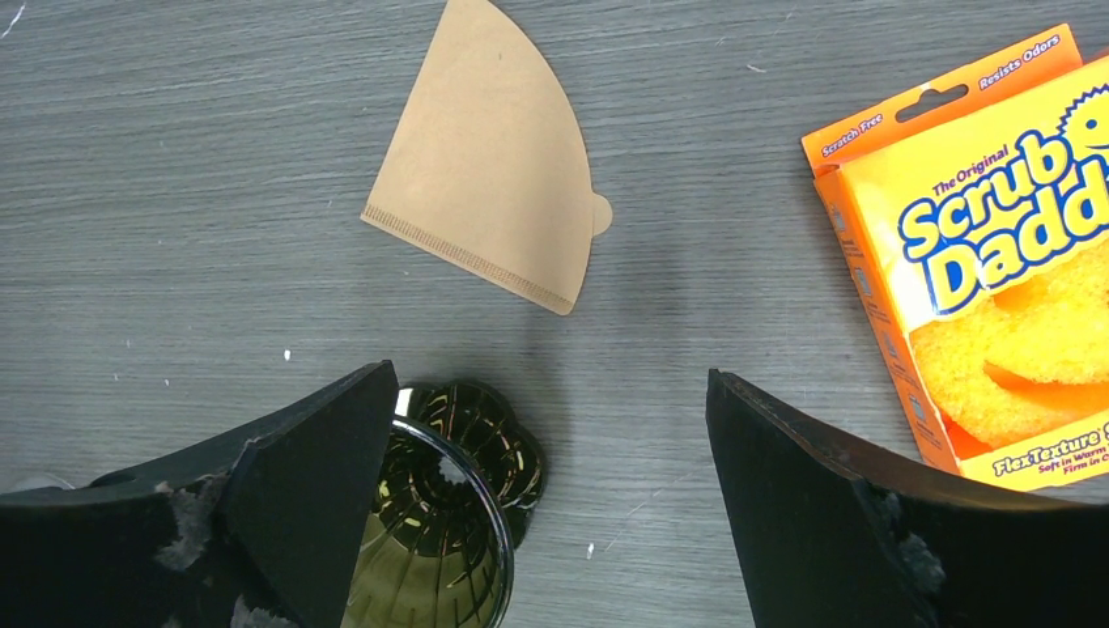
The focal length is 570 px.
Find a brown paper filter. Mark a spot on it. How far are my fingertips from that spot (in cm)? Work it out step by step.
Where the fingertips would meet: pixel (546, 380), depth: about 14.9 cm
Brown paper filter: pixel (483, 195), depth: about 26.8 cm
Forward = object depth - fingertip depth = 26.8 - 14.9 = 11.9 cm
Right of the fingertips: about -3.2 cm
Down from the fingertips: about -7.4 cm
Straight-line distance = sqrt(forward^2 + right^2 + down^2) = sqrt(11.9^2 + (-3.2)^2 + (-7.4)^2) = 14.4 cm
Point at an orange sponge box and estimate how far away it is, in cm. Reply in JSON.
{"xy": [964, 189], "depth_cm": 19.1}
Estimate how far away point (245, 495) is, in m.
0.080
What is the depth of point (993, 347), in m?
0.196
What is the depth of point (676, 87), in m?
0.246
